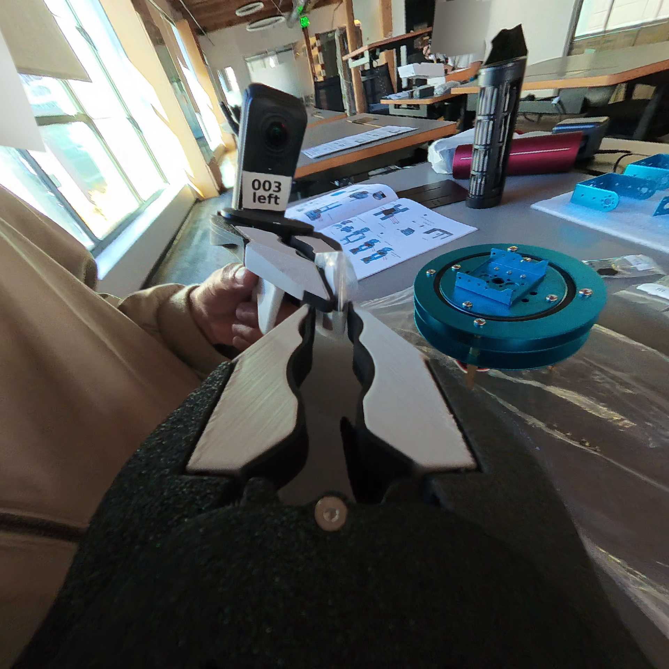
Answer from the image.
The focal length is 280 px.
<question>Is pixel (644, 521) farther from the camera than pixel (538, 402), or is it the other way around?</question>
<answer>pixel (538, 402)</answer>
<question>Tell me the distance from the viewpoint to pixel (356, 468).</question>
<answer>0.205 m</answer>
<question>Can you tell how far pixel (241, 309) is from the camera?</question>
<answer>0.227 m</answer>
<question>Is pixel (2, 632) less than 0.065 m out from the lens?</question>
<answer>no</answer>
